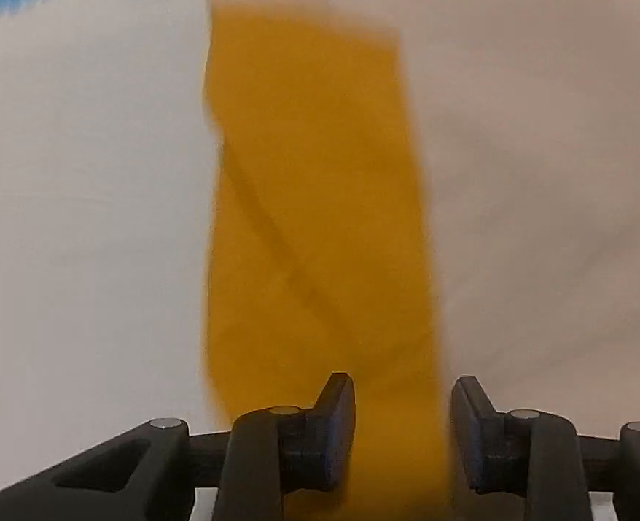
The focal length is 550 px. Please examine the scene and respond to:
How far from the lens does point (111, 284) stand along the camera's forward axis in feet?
0.719

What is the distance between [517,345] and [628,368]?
0.157ft

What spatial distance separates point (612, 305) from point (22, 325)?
0.251 metres

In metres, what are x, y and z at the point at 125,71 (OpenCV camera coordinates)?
(-0.106, -0.098, 0.262)

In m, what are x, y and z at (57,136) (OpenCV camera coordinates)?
(-0.137, -0.062, 0.251)

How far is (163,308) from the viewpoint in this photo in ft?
0.701

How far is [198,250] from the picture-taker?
221 mm

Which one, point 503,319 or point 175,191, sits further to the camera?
point 175,191

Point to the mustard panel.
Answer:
[319, 207]

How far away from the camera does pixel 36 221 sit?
0.234m

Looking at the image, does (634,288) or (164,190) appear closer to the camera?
(634,288)

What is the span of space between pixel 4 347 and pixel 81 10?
202 millimetres

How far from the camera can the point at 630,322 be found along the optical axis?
0.190m

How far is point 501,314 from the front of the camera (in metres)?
0.198

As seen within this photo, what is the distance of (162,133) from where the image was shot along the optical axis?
9.61 inches

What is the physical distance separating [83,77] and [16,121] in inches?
1.77

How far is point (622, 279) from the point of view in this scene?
0.196 metres
